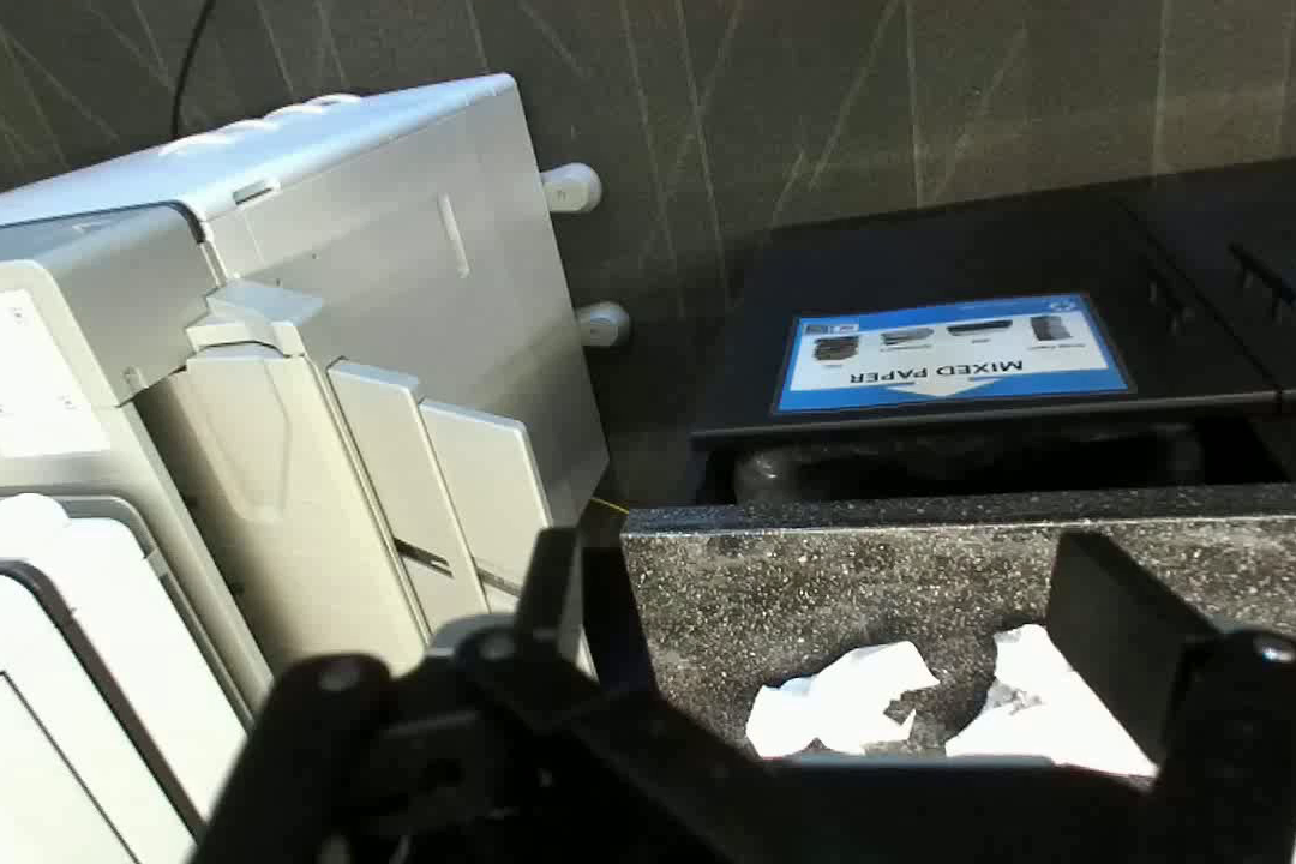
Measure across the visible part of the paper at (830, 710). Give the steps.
Physical size ≈ 15.6 cm
Edges: (745, 737), (935, 677)
Size in pixels = √((935 − 745)² + (737 − 677)²) = 199 px
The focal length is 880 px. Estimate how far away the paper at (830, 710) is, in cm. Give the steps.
Distance = focal length × physical size / size in pixels = 880 × 15.6 / 199 = 69.0 cm
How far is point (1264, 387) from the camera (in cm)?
66.2
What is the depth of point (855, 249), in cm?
116.5
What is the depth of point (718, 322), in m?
1.486
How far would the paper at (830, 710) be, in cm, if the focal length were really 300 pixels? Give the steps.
Distance = focal length × physical size / size in pixels = 300 × 15.6 / 199 = 23.5 cm
